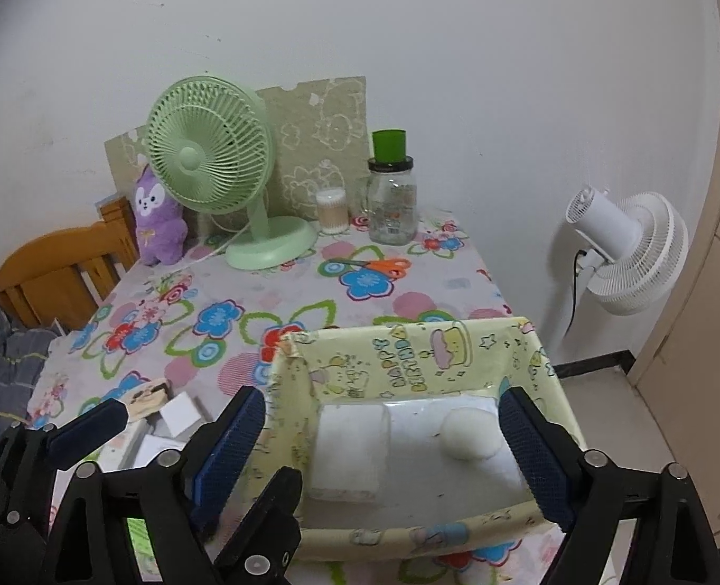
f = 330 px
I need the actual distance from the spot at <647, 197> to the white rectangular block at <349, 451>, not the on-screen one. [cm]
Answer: About 73.7cm apart.
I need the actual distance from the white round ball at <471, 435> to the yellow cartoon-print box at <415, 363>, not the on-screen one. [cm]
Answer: About 7.4cm apart.
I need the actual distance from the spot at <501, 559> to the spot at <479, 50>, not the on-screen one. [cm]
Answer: About 72.2cm apart.
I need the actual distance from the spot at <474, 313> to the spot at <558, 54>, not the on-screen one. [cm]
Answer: About 57.4cm apart.
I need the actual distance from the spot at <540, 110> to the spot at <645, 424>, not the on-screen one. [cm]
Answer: About 118.0cm apart.
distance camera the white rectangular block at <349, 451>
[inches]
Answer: Roughly 8.9in.
